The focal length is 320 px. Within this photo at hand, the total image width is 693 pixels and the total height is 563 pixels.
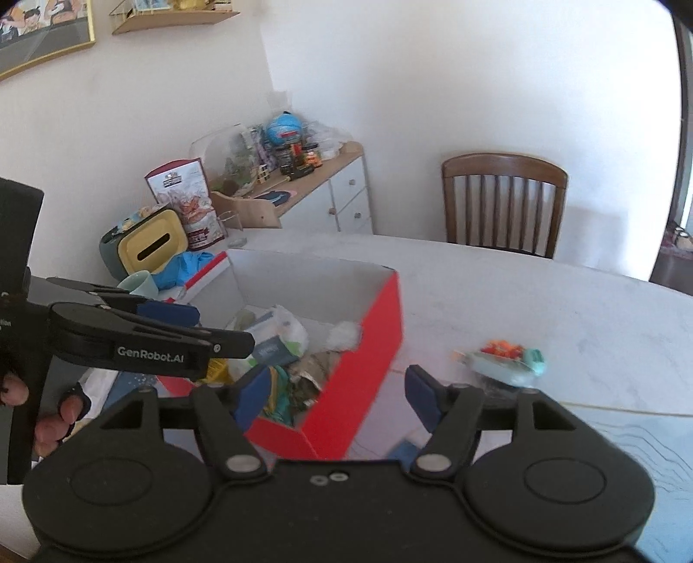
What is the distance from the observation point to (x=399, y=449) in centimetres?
29.8

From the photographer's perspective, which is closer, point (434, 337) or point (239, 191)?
point (434, 337)

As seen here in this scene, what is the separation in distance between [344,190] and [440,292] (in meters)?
0.730

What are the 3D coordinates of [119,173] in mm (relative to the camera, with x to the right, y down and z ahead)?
(-598, -332, 678)

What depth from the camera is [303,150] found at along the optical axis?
1.050m

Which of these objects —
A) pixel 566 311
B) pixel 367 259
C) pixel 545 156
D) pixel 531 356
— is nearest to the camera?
pixel 531 356

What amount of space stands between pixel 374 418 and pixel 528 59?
113.9 centimetres

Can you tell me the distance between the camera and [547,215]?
0.949 m

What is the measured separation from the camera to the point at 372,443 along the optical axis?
311mm

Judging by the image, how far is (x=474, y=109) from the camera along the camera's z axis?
35.93 inches

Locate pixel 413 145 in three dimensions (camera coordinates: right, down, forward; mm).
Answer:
(275, -565, 1097)

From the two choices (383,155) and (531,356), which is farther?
(383,155)

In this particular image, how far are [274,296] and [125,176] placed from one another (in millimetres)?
626

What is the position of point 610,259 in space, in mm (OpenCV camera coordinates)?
(1109, -151, 970)

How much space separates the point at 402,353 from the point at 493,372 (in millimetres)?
125

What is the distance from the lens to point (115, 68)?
1.793 ft

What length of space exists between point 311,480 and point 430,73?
1205 mm

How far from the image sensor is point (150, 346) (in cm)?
13.4

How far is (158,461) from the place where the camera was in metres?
0.052

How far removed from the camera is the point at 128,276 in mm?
599

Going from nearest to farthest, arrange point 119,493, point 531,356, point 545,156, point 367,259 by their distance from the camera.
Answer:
point 119,493 < point 531,356 < point 367,259 < point 545,156

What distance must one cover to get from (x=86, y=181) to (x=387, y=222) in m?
1.139

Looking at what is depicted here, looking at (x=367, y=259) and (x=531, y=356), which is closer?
(x=531, y=356)
